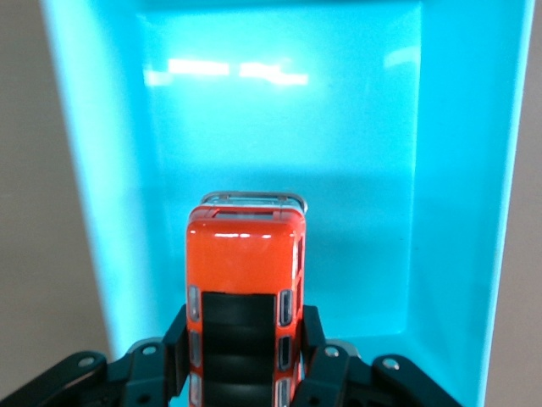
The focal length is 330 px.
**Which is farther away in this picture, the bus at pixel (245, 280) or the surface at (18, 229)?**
The surface at (18, 229).

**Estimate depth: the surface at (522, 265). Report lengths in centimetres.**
31.3 cm.

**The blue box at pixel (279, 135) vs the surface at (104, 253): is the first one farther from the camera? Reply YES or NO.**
YES.

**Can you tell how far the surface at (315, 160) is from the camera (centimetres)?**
28.1 cm.

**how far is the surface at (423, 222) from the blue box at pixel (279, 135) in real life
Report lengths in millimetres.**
141 mm.

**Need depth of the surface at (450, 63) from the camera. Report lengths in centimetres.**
22.5 cm.

